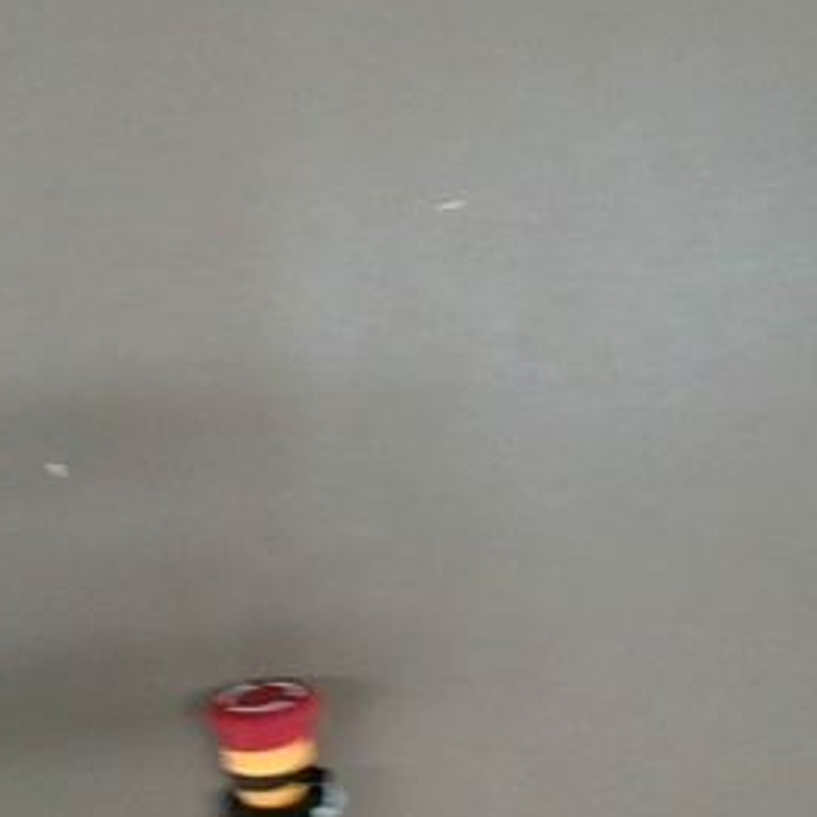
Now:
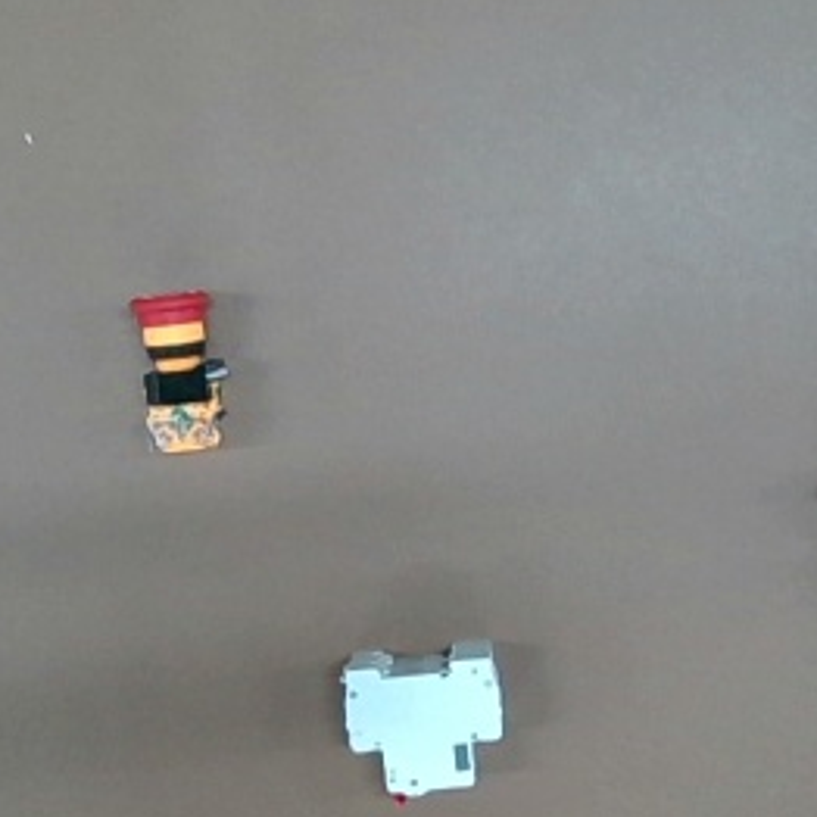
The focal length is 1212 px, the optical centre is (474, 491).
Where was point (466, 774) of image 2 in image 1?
out of view
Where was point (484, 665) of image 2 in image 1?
out of view
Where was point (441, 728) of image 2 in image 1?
out of view
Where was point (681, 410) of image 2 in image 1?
out of view
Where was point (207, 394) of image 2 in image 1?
out of view
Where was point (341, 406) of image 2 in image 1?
out of view
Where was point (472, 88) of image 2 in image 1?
[672, 414]
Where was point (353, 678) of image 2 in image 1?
out of view
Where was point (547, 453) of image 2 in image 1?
out of view
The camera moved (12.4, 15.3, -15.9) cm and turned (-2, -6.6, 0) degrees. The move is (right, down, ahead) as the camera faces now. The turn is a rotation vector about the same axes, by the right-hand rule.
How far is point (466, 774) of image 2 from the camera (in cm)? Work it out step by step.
In image 1: out of view, so can't triangulate
Depth: about 60.6 cm
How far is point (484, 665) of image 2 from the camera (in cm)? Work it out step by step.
In image 1: out of view, so can't triangulate
Depth: about 59.8 cm
